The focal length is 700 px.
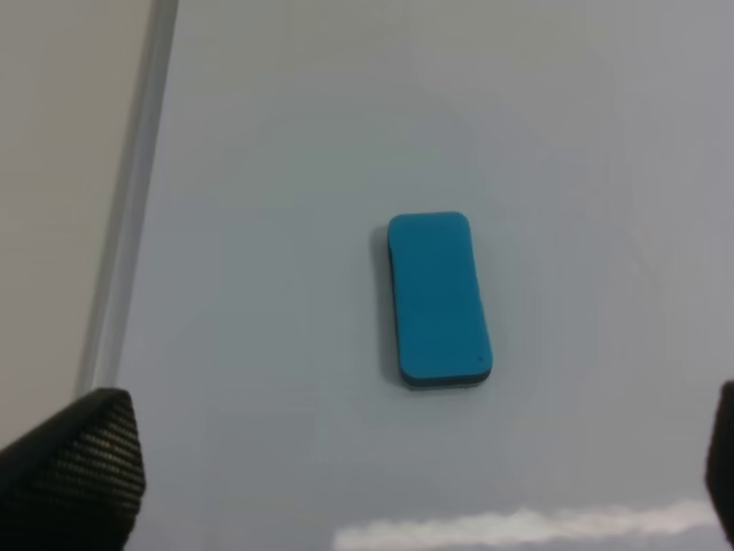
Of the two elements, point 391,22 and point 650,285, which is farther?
point 391,22

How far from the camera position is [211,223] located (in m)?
0.44

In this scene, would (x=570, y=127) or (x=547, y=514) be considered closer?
(x=547, y=514)

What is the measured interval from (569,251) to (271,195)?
0.608 feet

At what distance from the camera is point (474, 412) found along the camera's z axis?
0.38 metres

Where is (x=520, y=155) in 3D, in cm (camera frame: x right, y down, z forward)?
(9.6, -7.2, 43.5)

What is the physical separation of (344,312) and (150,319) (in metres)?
0.11

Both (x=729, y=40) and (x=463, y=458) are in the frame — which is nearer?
(x=463, y=458)

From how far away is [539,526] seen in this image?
349 millimetres

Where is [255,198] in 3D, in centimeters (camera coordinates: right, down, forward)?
(-7.0, -4.7, 44.2)

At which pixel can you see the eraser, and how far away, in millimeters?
(436, 296), 386 millimeters

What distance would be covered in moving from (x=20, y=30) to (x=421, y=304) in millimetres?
378

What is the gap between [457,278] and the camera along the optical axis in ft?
1.28

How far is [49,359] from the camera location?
1.310 ft

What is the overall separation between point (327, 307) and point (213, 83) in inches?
7.37

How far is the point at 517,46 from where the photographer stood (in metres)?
0.47

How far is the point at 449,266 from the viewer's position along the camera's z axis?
394mm

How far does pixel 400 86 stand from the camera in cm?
46.5
